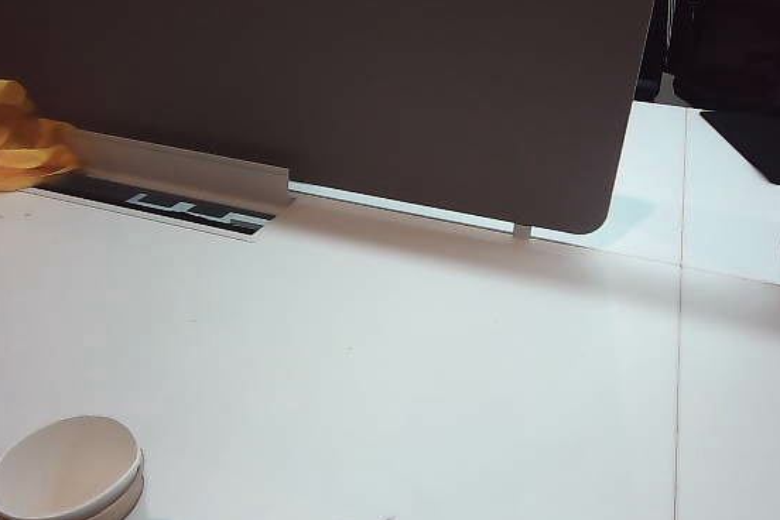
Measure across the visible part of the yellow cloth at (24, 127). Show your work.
Physical size ≈ 14.5 cm
Endpoints: (24, 89), (24, 187)
Size in the image = 187 − 89 = 98 px
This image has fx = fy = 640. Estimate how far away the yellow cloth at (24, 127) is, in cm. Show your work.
Distance from the camera = focal length × physical size / size in the image = 640 × 14.5 / 98 = 94.7 cm
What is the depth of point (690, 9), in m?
2.730
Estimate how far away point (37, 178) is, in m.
0.906
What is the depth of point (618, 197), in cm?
96.5
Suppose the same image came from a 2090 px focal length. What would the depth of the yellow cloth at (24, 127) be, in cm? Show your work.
Distance from the camera = focal length × physical size / size in the image = 2090 × 14.5 / 98 = 309.2 cm
